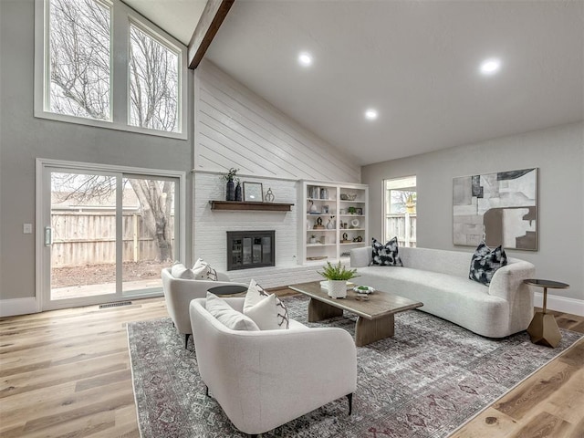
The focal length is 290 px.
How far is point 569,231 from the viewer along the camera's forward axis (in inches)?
149

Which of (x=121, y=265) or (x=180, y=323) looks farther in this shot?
(x=121, y=265)

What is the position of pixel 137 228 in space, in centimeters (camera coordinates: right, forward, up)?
(-244, 461, -15)

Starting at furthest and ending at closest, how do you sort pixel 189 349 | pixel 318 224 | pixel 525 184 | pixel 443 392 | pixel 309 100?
pixel 318 224, pixel 309 100, pixel 525 184, pixel 189 349, pixel 443 392

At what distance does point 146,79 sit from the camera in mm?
4758

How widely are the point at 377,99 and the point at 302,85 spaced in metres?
1.22

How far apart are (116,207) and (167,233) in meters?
0.83

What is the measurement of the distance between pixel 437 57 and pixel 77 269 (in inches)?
218

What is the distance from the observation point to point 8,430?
1763 mm

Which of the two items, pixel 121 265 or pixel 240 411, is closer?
pixel 240 411

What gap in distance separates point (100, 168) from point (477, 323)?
17.1ft

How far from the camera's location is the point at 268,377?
58.1 inches

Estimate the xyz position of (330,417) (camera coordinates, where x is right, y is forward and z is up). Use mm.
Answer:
(244, 1835, -1247)

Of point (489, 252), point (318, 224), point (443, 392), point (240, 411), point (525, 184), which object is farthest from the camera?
point (318, 224)

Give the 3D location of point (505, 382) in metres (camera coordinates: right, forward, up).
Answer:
(1.62, 2.22, -1.25)

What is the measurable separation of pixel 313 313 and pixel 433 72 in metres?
3.33

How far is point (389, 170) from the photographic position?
623 centimetres

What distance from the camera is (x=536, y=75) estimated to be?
3.24 m

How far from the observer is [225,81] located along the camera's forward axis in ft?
17.1

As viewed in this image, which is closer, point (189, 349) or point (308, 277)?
point (189, 349)

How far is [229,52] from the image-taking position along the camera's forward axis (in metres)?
4.61

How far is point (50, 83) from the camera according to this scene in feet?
13.2

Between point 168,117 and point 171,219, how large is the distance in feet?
5.59
